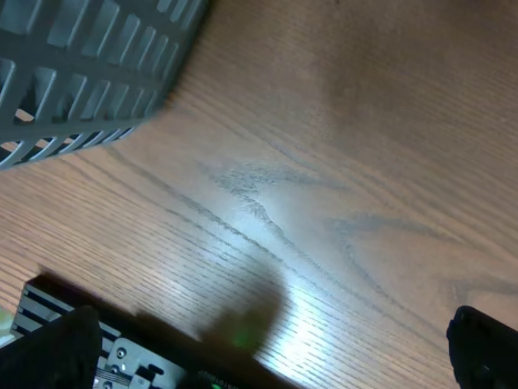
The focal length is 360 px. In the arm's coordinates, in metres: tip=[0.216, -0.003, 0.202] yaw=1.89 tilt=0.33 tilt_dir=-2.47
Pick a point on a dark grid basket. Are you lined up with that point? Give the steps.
Dark grid basket: at (43, 73)
Where the gripper would land: (298, 202)
Error right in the picture ≈ -0.103 m
Error up in the picture ≈ 0.076 m
Picture right, in the arm's axes = (cos(yaw), sin(yaw)) = (cos(1.89), sin(1.89)) = (-0.314, 0.949)
Picture up, in the arm's axes = (-sin(yaw), cos(yaw)) = (-0.949, -0.314)
Move = error right × picture right + error up × picture up = -0.103 × (-0.314, 0.949) + 0.076 × (-0.949, -0.314) = (-0.040, -0.122) m
Goal = tip + move = (0.216, -0.003) + (-0.040, -0.122) = (0.176, -0.125) m
Distance to move = √((-0.040)² + (-0.122)²) = 0.128 m
Lined up (within 0.02 m)? 0.128 ≥ 0.02, so no
